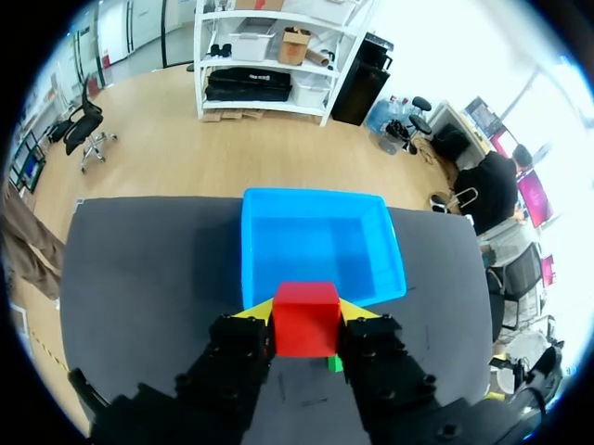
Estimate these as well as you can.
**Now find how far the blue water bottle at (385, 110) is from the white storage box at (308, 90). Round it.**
81 cm

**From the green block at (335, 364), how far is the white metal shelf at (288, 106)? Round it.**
169 cm

